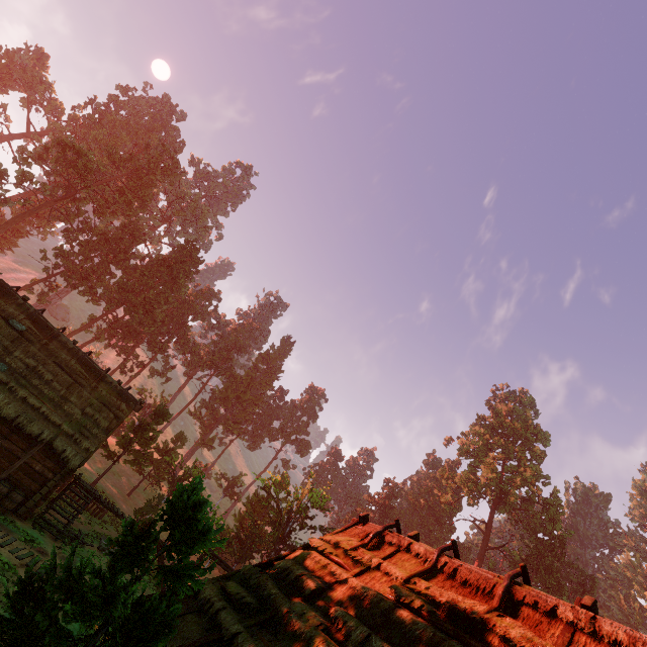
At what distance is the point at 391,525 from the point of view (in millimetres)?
9969

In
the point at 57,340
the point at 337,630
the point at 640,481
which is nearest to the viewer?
the point at 337,630

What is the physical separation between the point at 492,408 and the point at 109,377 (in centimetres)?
6508

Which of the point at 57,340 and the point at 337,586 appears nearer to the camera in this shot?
the point at 337,586

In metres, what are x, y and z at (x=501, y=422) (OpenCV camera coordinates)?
(33.42, 18.46, 60.59)

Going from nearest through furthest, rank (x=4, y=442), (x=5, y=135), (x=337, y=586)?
(x=337, y=586) < (x=4, y=442) < (x=5, y=135)

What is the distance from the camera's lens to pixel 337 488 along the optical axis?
66562 mm

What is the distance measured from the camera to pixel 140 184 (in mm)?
48219

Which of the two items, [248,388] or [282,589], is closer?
[282,589]

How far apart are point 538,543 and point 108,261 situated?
243ft

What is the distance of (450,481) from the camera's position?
56.9 metres

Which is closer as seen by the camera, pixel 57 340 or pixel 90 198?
pixel 57 340

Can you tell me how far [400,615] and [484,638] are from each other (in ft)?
4.74

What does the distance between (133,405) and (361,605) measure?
73.8 feet

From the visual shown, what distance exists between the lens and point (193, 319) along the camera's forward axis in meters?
60.9

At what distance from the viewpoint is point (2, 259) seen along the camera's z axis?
7419cm

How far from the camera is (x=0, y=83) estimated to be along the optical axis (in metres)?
58.1

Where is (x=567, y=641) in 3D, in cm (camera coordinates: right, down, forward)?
(412, 537, 546)

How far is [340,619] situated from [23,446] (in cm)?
1993

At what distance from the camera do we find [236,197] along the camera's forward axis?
243 feet

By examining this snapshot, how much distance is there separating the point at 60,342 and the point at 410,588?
25.1 m

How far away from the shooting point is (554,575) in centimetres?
4328

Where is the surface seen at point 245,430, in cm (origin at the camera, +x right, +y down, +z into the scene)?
(-1527, 2078, 6303)
